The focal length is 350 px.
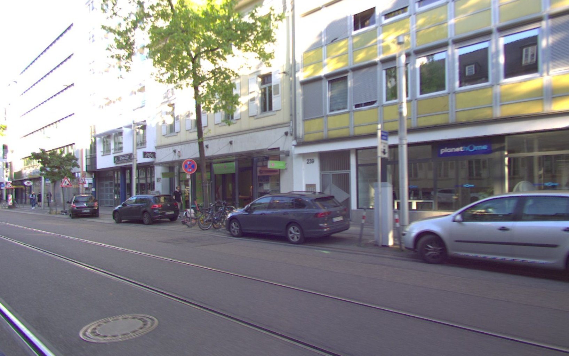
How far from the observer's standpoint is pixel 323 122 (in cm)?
1572

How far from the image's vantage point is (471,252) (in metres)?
6.70

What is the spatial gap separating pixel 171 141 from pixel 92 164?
48.9 ft

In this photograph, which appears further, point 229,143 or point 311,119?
point 229,143

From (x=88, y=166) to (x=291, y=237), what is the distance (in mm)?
32432

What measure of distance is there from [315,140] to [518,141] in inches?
315

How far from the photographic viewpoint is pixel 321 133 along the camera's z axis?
15748mm

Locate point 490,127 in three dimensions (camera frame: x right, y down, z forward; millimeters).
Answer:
(6528, -1548, 11279)

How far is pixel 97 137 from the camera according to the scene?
102ft

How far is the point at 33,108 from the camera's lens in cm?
4568

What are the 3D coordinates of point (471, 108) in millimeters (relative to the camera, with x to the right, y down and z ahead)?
(6241, -2252, 11862)

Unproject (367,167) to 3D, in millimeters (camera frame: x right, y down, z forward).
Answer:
(3679, -446, 15486)

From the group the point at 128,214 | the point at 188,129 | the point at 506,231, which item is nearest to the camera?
the point at 506,231

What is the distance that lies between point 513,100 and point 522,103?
27cm

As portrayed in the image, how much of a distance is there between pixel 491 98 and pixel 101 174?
34789 millimetres

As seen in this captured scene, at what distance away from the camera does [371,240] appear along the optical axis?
10.2m

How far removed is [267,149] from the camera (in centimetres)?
1576

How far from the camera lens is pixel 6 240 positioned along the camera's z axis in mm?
11410

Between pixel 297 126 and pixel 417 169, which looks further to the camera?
pixel 417 169

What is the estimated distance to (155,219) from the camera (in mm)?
16611

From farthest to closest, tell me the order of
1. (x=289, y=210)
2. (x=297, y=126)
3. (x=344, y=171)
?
(x=297, y=126), (x=344, y=171), (x=289, y=210)

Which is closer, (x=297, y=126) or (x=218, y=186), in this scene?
(x=297, y=126)

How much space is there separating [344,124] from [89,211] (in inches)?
680
